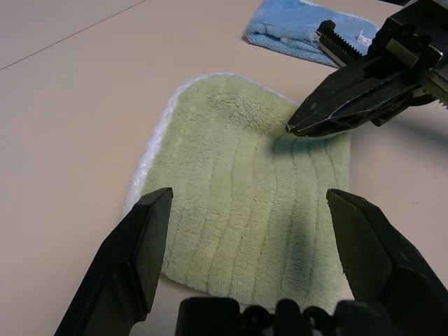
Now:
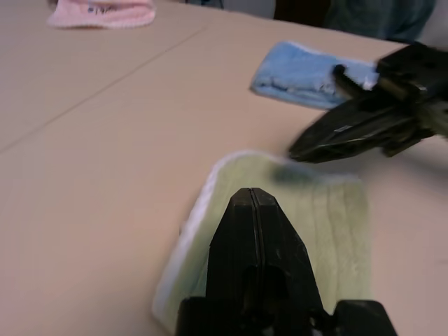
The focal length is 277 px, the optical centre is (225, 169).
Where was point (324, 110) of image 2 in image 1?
[317, 63]
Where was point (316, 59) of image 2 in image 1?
[313, 10]
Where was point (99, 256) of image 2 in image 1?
[78, 186]
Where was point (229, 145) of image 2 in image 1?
hidden
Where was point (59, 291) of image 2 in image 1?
[36, 216]
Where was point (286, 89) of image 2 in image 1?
[280, 39]
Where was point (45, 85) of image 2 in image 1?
[21, 20]
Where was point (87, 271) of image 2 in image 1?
[66, 199]
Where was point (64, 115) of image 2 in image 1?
[42, 51]
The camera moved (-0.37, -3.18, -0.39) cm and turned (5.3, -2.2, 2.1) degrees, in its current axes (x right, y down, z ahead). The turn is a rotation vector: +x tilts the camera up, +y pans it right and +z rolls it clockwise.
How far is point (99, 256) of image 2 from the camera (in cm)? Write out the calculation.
Same point in image 1: (78, 186)
Lens distortion: small
With the camera's turn undone = (78, 186) rotated by (-5.3, 2.2, -2.1) degrees = (91, 217)
Disparity in y = 217 − 256 = -39 px
Pixels from centre = 217 − 169 = 48 px
Depth = (focal length × move down − pixels from centre × move ahead) / disparity = (277 × (-3.18) − 48 × (-0.39)) / (-39) = (-880.86 − (-18.72)) / (-39) = -862.14 / (-39) = 22.1 cm
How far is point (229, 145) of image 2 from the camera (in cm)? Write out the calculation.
Same point in image 1: hidden, so can't triangulate
Depth by eye ≈ 31.2 cm
